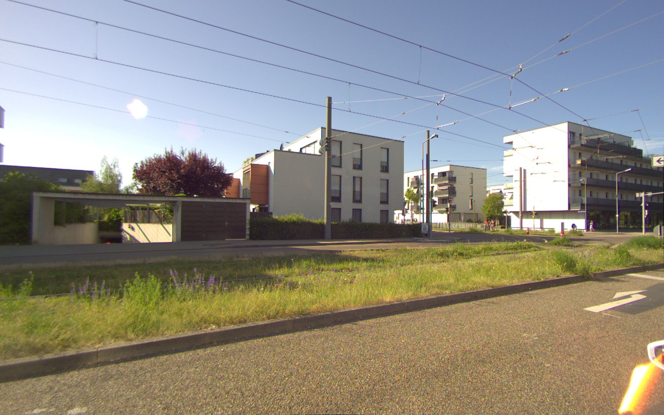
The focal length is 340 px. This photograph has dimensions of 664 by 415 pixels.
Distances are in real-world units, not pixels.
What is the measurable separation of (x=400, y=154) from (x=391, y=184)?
323 cm

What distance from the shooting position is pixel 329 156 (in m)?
29.7

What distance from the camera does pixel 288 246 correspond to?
53.9ft

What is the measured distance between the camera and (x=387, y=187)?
108 feet

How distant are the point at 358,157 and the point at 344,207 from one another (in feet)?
15.7

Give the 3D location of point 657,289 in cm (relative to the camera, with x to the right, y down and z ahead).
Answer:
(654, 156, 690)

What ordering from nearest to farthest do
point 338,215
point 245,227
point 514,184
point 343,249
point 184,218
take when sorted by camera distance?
point 343,249
point 184,218
point 245,227
point 338,215
point 514,184

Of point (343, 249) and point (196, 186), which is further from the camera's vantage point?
point (196, 186)

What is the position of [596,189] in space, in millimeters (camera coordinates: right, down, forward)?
(44091, -3263, 57334)

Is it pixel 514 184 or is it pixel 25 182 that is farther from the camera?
pixel 514 184

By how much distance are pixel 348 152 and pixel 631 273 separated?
23648 mm

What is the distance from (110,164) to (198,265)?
175 feet

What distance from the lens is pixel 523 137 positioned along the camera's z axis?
58928 mm

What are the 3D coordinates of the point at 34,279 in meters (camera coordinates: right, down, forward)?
(-6.48, 1.46, 7.36)

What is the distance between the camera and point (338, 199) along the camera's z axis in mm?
30502

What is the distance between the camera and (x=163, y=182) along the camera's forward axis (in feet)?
89.6

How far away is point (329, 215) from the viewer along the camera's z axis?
24.6 meters

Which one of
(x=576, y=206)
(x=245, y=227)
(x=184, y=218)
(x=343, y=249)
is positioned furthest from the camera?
(x=576, y=206)

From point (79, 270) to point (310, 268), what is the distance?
5.92 metres

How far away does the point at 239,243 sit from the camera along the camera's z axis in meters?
18.6

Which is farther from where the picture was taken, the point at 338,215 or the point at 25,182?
the point at 338,215

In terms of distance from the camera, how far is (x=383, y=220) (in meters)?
27.6

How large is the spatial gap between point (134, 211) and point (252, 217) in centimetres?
1281
